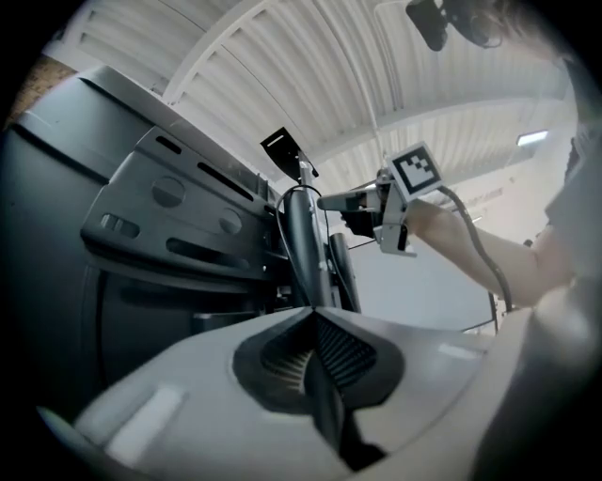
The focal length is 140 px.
Between point (254, 315) and point (293, 129), the one lying at greater depth is point (293, 129).
Measured from the camera, point (345, 243) is 38.8 centimetres away.
Measured from the camera, point (213, 198) is 12.5 centimetres away.
As the crow flies, point (356, 151) to point (254, 315) is 202.9 centimetres.
The camera's distance to point (356, 151) is greater than its distance to point (395, 220) by 142.5 centimetres.
From the viewpoint of this photo, point (398, 224) is 17.9 centimetres away.
